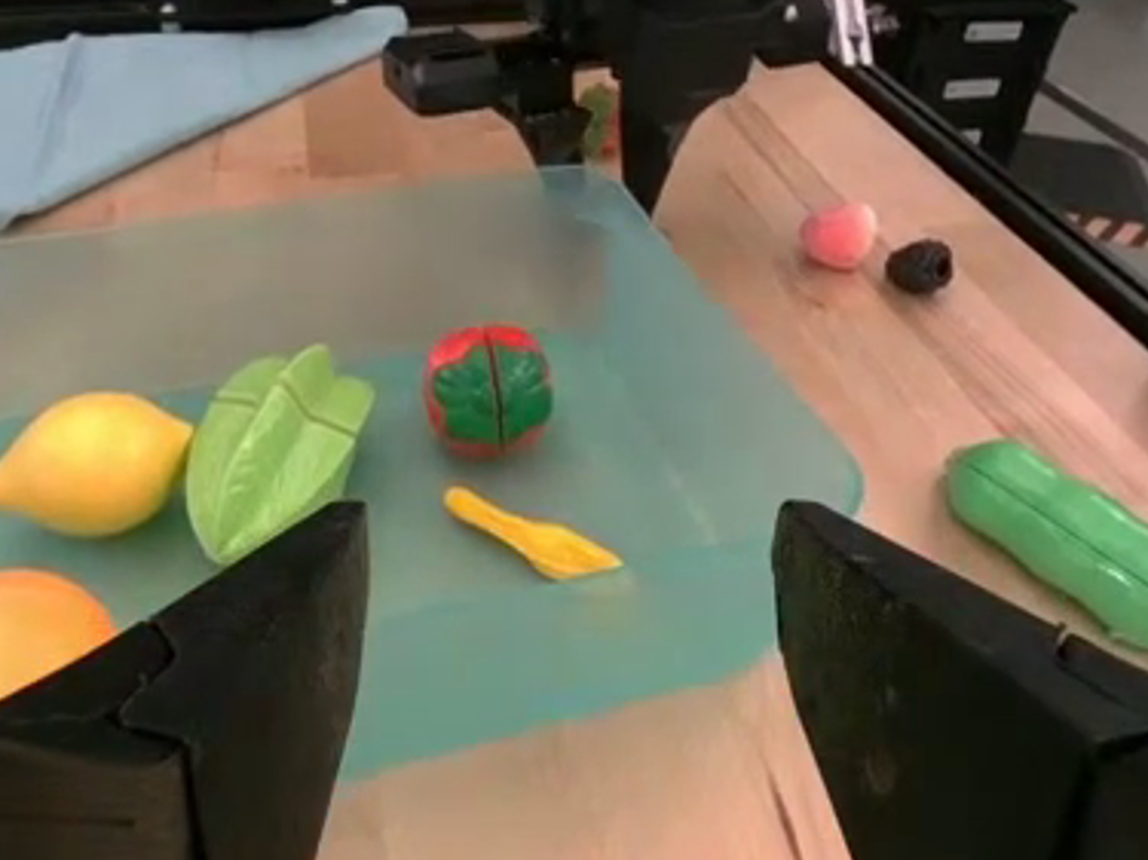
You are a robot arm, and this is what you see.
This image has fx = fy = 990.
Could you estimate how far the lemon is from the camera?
Maybe 28.8 centimeters.

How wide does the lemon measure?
My estimate is 4.7 centimeters.

